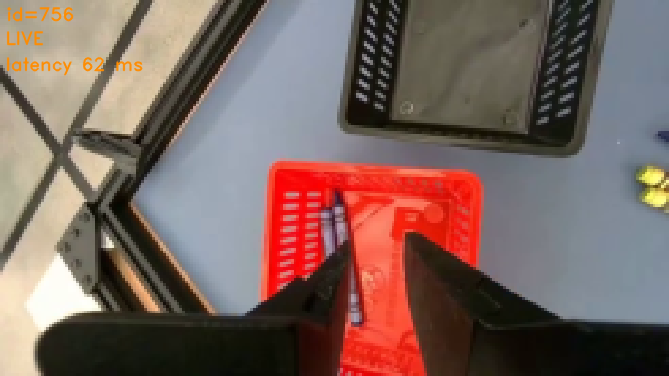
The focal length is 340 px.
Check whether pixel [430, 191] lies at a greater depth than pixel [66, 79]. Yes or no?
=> No
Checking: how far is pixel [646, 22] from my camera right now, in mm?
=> Approximately 177 millimeters
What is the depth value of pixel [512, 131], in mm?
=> Approximately 198 millimeters
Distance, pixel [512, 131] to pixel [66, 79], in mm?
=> Approximately 1986 millimeters
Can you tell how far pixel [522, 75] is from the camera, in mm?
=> Approximately 195 millimeters
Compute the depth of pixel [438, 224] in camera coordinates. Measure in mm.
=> Approximately 215 millimeters
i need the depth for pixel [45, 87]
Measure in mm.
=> Approximately 1620 millimeters
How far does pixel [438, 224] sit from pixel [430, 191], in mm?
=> Approximately 26 millimeters
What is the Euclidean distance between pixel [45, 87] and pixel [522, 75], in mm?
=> Approximately 2129 millimeters
